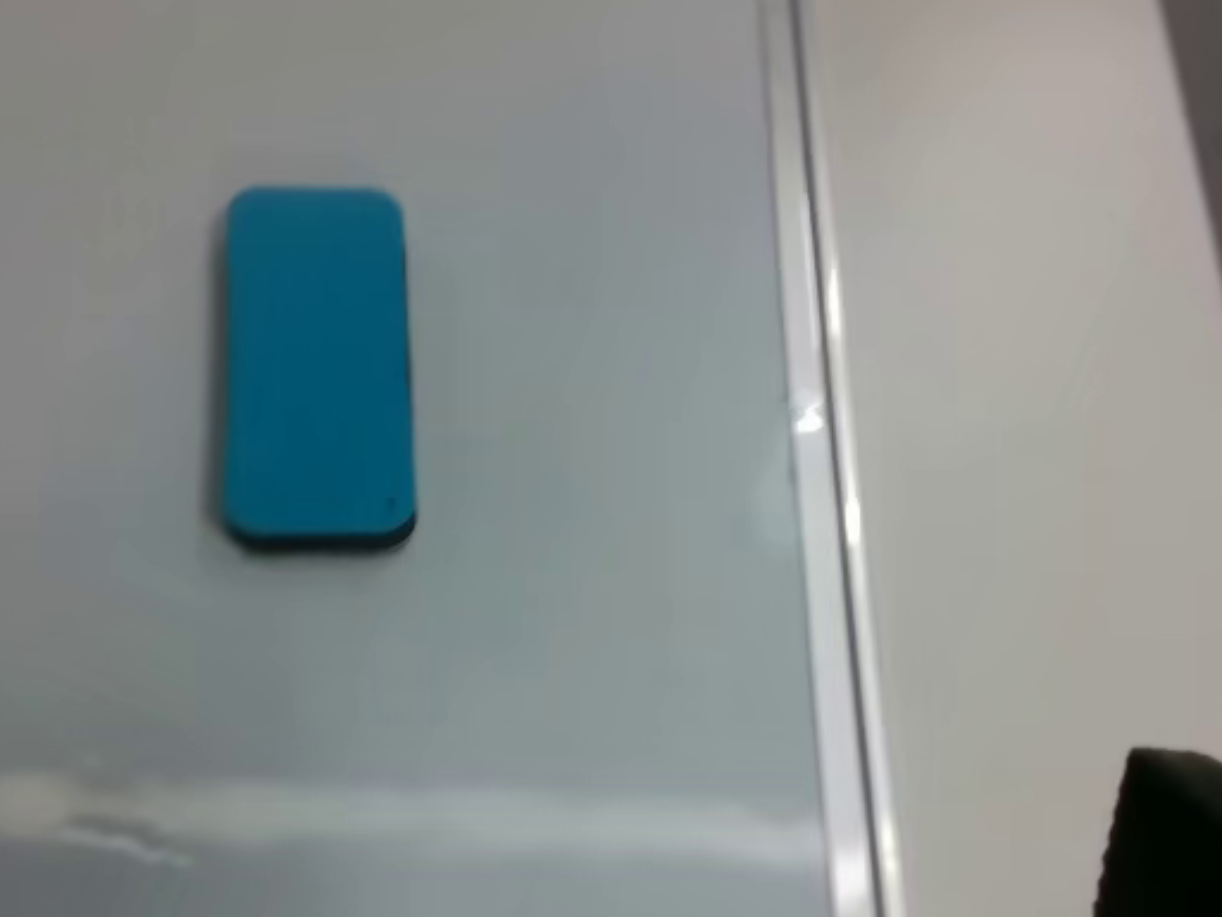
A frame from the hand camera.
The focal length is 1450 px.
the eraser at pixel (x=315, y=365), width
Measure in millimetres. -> 52 millimetres.
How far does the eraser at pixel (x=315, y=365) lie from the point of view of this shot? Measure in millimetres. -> 404 millimetres.
